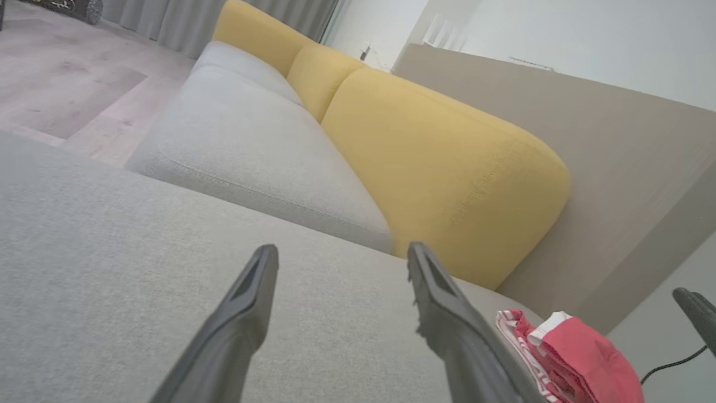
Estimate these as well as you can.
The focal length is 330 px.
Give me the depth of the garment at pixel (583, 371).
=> The garment at pixel (583, 371) sits about 14.9 inches away.
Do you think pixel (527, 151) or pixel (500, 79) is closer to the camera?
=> Pixel (527, 151) is closer to the camera.
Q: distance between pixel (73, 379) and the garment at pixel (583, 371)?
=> It's about 19.2 inches.
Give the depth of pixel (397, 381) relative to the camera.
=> Around 11.3 inches.
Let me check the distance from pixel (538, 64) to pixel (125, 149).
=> Around 65.0 inches, point to point.
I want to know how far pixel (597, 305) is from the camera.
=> It's about 30.3 inches away.
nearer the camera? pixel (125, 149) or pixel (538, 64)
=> Pixel (125, 149), it seems.
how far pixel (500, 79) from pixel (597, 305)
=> About 31.3 inches.
